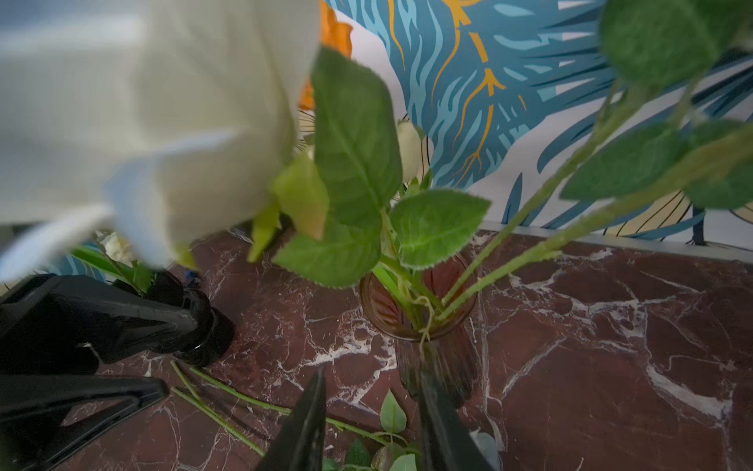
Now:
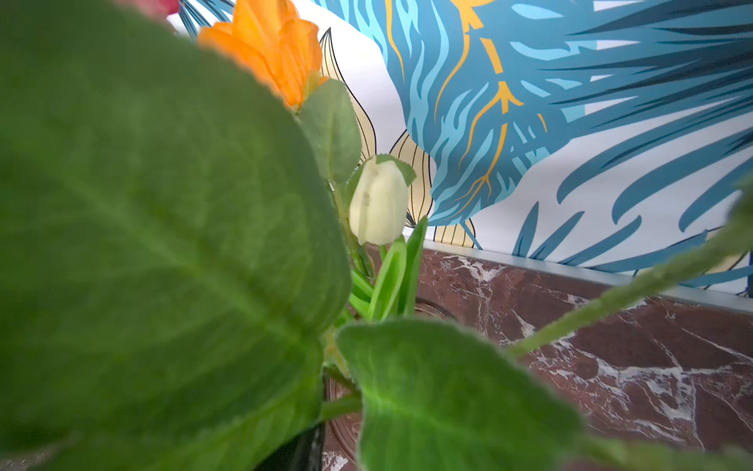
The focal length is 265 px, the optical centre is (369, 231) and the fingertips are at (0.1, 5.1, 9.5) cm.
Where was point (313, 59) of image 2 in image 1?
[347, 50]
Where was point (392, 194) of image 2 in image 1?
[412, 143]
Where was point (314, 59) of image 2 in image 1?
[348, 51]
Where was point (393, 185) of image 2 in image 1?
[412, 137]
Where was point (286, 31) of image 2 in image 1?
[333, 31]
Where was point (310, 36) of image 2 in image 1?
[347, 35]
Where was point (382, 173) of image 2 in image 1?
[404, 129]
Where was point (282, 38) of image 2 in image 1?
[330, 36]
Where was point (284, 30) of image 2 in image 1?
[331, 30]
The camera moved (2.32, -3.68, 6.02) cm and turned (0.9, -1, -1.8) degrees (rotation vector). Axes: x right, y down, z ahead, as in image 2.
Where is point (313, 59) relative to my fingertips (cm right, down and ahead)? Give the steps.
Match in image 1: (347, 50)
Lens distortion: small
Corrected for the turn = (347, 50) rotated by (-0.9, 1, 1.8) degrees = (357, 56)
Shift in x = 357 - 313 = 44 px
Pixels from centre = 357 - 369 = -12 px
Depth = (focal length × move right - pixels from centre × move ahead) / shift = (265 × 2.32 - (-12) × 6.02) / 44 = (614.8 - (-72.24)) / 44 = 687.04 / 44 = 15.6 cm
Right of the camera ≈ -3.3 cm
Down from the camera ≈ -9.5 cm
Offset = (right, down, depth) - fingertips = (-3.3, -9.5, 15.6) - (0.1, 5.1, 9.5) = (-3.4, -14.6, 6.1) cm
Would the fingertips close on that exact spot? no
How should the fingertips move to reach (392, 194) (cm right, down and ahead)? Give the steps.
Match in image 1: (412, 143)
Lens distortion: small, but non-square pixels can throw off triangulation
Depth ≈ 12.8 cm
Right of the camera = (x - centre x) × depth / focal length = (392 - 369) × 12.8 / 265 = 1.1 cm
Down from the camera = (y - centre y) × depth / focal length = (194 - 231) × 12.8 / 265 = -1.8 cm
Offset = (right, down, depth) - fingertips = (1.1, -1.8, 12.8) - (0.1, 5.1, 9.5) = (1.0, -6.9, 3.3) cm
Would the fingertips close on that exact spot? no
